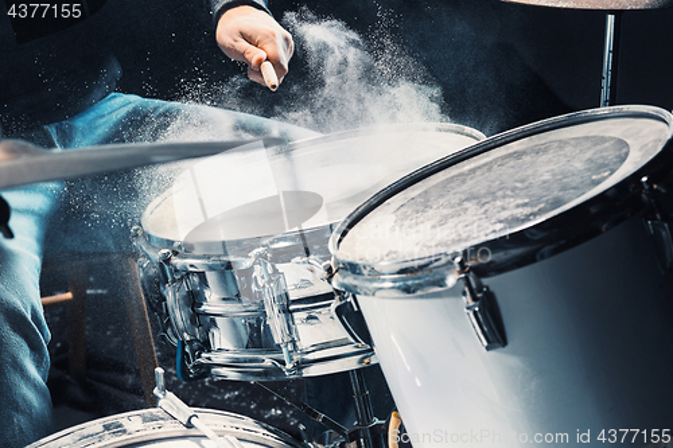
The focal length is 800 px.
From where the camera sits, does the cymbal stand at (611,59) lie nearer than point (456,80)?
yes

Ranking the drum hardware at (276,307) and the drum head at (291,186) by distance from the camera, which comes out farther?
the drum head

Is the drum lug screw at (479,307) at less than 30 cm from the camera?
no

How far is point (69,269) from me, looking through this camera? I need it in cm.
approx. 116.9 cm

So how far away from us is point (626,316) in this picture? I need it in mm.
approx. 593 mm

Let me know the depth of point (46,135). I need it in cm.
approx. 110.3 cm

